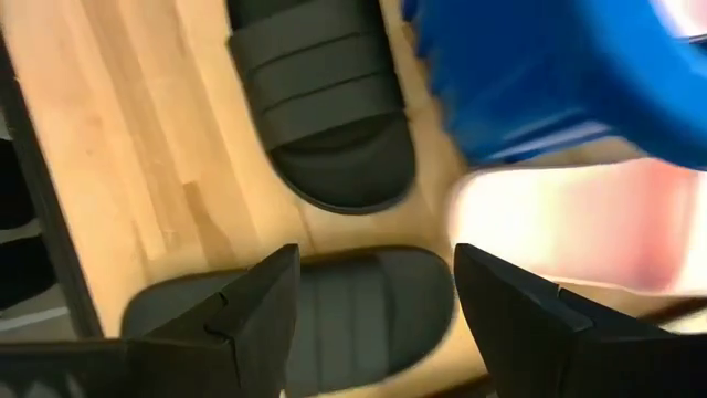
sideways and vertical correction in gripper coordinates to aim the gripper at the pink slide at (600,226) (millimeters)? right 185, down 64
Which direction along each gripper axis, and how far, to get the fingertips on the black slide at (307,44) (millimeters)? left 38, up 66, forward 147
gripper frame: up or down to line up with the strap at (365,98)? up
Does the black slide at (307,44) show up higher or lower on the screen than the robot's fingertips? higher
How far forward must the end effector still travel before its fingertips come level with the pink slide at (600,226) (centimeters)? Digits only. 16.0
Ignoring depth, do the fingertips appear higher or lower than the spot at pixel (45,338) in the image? higher
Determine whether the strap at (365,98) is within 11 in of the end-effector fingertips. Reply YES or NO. YES
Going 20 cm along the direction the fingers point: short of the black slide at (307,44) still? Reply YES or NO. NO
